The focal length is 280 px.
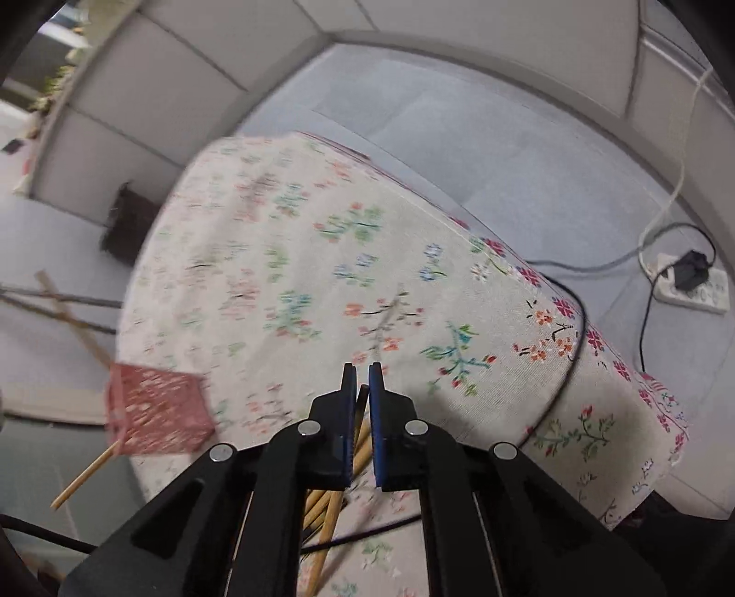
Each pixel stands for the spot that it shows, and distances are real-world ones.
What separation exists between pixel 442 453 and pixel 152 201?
1.34 metres

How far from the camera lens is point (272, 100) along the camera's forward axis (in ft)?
2.83

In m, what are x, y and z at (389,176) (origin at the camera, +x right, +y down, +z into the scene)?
(0.021, -0.099, 0.204)

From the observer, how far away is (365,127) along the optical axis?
591 mm

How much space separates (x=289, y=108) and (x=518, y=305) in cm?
98.7

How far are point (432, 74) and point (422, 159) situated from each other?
31.5 cm

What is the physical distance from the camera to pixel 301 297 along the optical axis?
213 millimetres

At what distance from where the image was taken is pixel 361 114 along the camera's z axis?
61.0 centimetres

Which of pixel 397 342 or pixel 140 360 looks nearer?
pixel 397 342

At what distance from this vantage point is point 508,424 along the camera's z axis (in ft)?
0.43

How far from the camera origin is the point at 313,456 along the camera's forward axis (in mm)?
70

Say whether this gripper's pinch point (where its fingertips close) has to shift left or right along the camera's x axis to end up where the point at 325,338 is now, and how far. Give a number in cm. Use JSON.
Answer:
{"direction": "left", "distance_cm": 2.7}

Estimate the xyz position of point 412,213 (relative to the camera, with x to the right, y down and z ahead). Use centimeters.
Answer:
(3.3, -6.0, 18.1)

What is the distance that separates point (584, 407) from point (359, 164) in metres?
0.24

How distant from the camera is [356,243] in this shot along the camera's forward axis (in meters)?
0.20

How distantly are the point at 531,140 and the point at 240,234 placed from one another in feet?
1.72

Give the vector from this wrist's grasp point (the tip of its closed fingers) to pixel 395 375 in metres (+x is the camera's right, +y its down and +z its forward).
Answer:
(0.019, 0.007, 0.039)

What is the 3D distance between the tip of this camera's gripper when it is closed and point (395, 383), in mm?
43

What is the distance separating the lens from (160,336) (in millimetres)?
309

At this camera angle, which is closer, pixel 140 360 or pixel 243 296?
pixel 243 296

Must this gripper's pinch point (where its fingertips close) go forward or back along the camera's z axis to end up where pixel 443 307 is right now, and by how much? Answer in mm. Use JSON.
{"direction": "forward", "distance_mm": 33}

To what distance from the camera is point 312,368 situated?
7.72 inches

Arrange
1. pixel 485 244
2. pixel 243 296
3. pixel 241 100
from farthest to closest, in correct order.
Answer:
pixel 241 100 → pixel 243 296 → pixel 485 244

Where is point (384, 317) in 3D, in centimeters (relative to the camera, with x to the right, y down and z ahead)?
(1.4, 0.8, 17.8)

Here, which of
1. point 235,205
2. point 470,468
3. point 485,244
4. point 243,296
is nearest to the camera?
point 470,468

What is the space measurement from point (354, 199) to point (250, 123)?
1.02 meters

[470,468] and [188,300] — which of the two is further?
[188,300]
